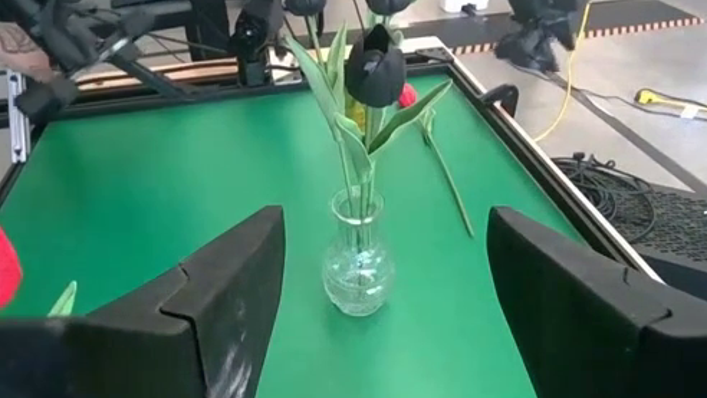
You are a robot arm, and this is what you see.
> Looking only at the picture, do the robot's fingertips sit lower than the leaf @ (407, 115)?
yep
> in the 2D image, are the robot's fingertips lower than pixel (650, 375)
nope
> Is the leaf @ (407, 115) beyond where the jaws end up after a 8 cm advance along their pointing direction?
yep
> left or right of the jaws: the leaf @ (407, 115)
right
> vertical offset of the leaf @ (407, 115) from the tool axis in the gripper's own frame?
down 3.0 cm
